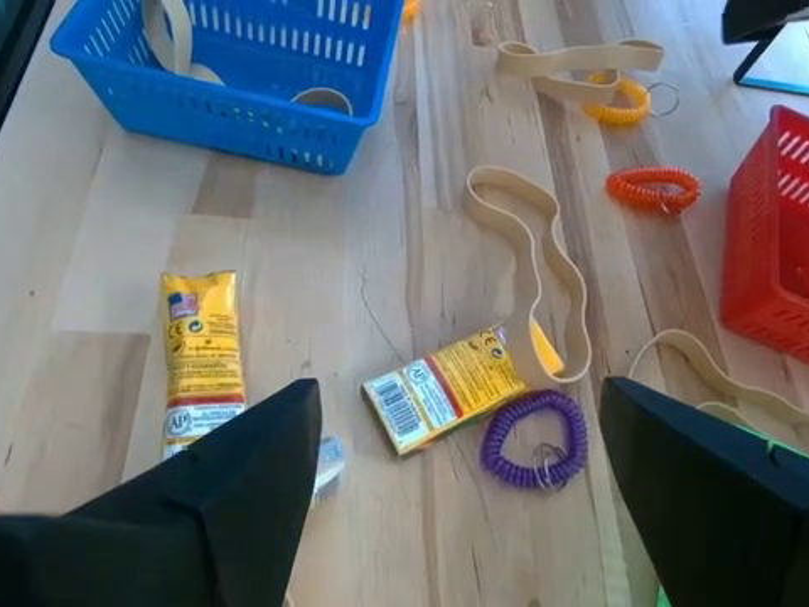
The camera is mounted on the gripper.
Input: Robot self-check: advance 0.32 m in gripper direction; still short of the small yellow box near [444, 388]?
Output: No
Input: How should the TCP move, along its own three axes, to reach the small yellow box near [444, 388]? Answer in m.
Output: Measured from the fingertips in gripper coordinates, the small yellow box near [444, 388] lies 0.001 m to the left, 0.072 m down and 0.129 m forward.
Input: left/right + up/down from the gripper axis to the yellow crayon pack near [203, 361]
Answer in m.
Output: It's 0.103 m to the left and 0.048 m down.
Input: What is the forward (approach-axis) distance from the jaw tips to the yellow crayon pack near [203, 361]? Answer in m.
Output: 0.110 m from the fingertips.
